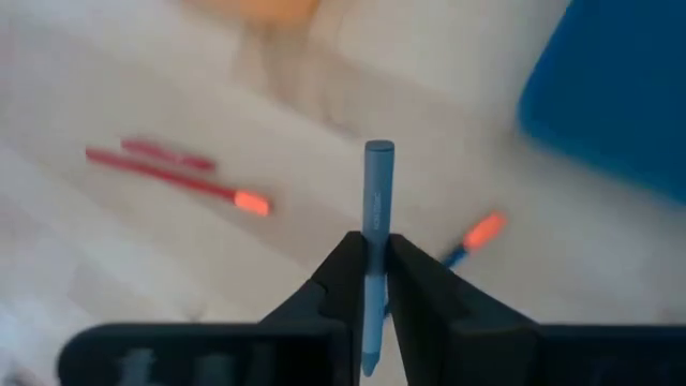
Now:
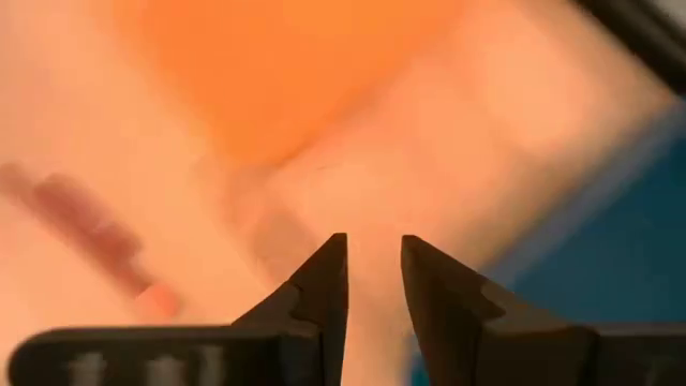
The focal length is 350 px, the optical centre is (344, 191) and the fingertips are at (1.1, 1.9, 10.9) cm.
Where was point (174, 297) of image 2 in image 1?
[266, 199]
